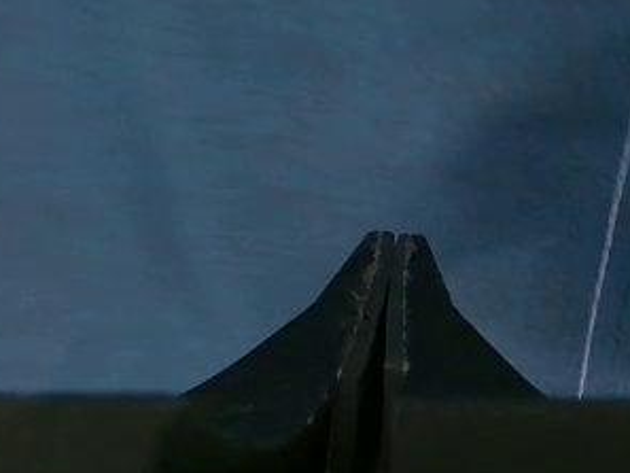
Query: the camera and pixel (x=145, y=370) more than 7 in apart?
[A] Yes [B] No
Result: A
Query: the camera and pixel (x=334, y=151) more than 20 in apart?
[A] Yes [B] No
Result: B
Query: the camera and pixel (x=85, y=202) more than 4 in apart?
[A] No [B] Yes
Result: B
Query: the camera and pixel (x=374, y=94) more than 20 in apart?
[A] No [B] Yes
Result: A
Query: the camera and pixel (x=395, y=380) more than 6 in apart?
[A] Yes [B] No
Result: B
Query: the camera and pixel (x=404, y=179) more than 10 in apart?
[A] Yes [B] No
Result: B
